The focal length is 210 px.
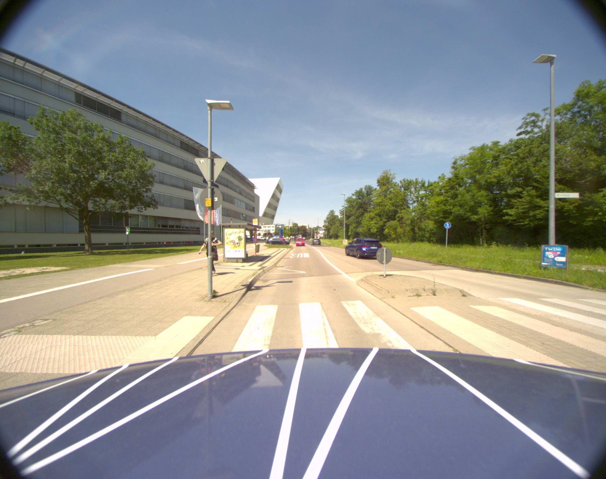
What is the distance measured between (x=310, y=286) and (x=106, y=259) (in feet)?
46.9

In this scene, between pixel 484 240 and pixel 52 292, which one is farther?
pixel 484 240

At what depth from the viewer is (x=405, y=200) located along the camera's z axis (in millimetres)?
42554

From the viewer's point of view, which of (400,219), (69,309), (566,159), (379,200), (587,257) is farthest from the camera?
(379,200)

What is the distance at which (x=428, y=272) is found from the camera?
1099 cm

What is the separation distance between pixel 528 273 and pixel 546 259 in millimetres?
946

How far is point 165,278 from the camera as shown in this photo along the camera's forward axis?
8.36m

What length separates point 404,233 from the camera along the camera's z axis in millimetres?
39639

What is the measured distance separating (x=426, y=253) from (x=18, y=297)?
20.2 metres

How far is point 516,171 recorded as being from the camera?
1912 centimetres

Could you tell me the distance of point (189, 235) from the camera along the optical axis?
36953 millimetres

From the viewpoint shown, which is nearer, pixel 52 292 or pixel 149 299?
pixel 149 299

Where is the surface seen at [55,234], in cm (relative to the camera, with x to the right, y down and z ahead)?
(-2609, -74, 2231)

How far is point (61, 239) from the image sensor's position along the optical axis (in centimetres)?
2267

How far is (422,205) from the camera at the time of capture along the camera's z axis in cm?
3224

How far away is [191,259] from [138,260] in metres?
3.08

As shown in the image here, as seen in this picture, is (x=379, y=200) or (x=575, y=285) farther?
(x=379, y=200)

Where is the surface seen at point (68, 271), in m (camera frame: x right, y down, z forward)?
(-10.80, 1.34, 9.74)

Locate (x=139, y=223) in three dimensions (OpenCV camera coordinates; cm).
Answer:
(-2275, -248, 2943)

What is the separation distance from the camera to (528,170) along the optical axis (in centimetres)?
1740

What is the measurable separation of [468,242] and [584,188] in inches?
423

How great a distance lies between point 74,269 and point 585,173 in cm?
2908

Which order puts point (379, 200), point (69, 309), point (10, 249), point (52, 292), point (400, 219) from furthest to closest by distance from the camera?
point (379, 200)
point (400, 219)
point (10, 249)
point (52, 292)
point (69, 309)
